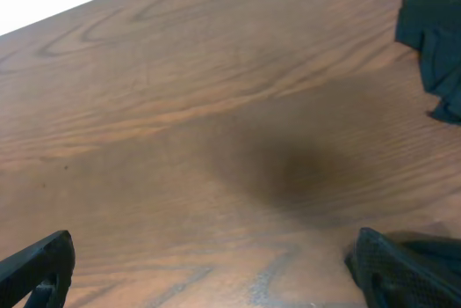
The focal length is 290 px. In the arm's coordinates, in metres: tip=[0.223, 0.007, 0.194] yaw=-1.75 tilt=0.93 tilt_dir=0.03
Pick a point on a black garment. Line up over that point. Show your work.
Black garment: at (445, 22)
Going straight down, the gripper lands at: (270, 280)
Error right in the picture ~ 0.221 m
Error up in the picture ~ 0.265 m
Picture right, in the arm's axes = (cos(yaw), sin(yaw)) = (cos(-1.75), sin(-1.75)) = (-0.178, -0.984)
Picture up, in the arm's axes = (-sin(yaw), cos(yaw)) = (0.984, -0.178)
Move = error right * picture right + error up * picture up = 0.221 * (-0.178, -0.984) + 0.265 * (0.984, -0.178) = (0.221, -0.265) m
Target = tip + move = (0.223, 0.007) + (0.221, -0.265) = (0.444, -0.258) m
Length of the move = sqrt(0.221**2 + (-0.265)**2) = 0.345 m
Lined up already (within 0.02 m)? 0.345 >= 0.02, so no
